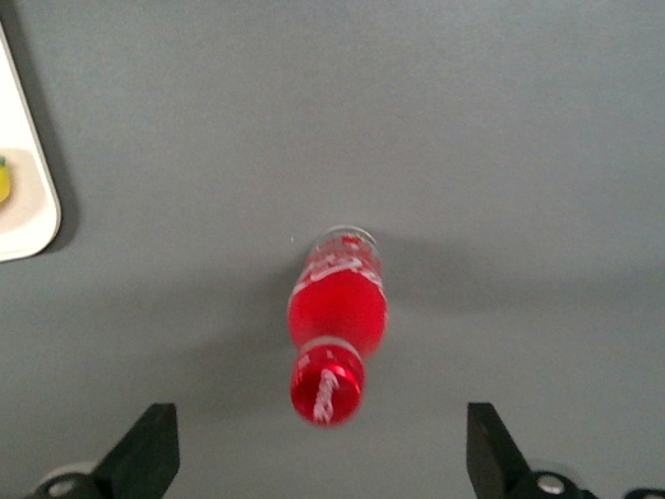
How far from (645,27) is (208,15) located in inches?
10.93

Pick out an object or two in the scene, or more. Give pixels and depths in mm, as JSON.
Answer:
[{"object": "bottle", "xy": [337, 312], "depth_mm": 210}]

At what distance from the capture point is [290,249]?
1.140 feet

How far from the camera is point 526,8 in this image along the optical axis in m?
0.302

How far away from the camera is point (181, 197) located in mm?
341

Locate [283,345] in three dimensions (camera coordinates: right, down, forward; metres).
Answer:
(-0.036, 0.071, 0.366)

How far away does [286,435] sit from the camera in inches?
15.17

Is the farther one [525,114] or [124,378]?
[124,378]

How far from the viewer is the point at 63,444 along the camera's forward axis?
1.294 ft

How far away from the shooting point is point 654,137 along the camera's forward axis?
1.048 feet

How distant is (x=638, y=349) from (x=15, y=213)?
459mm

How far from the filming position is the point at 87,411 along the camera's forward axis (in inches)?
15.19

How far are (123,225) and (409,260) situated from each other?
202 millimetres

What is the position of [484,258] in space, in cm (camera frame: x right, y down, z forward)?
(10.7, 0.6, 34.5)

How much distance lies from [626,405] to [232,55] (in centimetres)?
38.4

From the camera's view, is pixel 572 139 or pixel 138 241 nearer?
pixel 572 139

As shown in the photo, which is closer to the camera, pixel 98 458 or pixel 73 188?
pixel 73 188

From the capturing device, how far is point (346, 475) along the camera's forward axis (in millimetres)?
393
